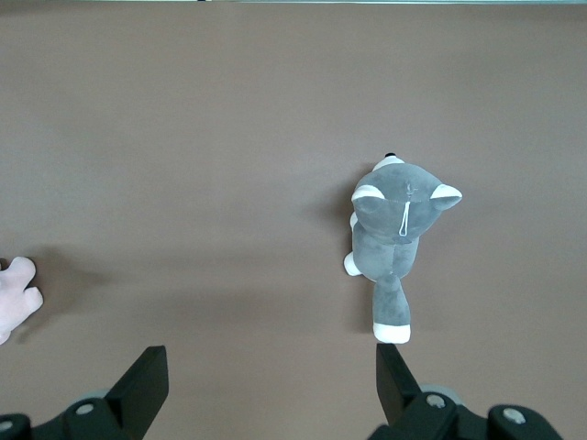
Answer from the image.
Distance of point x=492, y=189 from the lens? Report lengths in centimetres. -> 60.6 cm.
I need to know: is point x=337, y=228 over 25 cm from the camera? Write 1 for yes and 0 for no. -> 1
I'd like to know which is nearer the camera: point x=132, y=401 or point x=345, y=151. -> Point x=132, y=401.
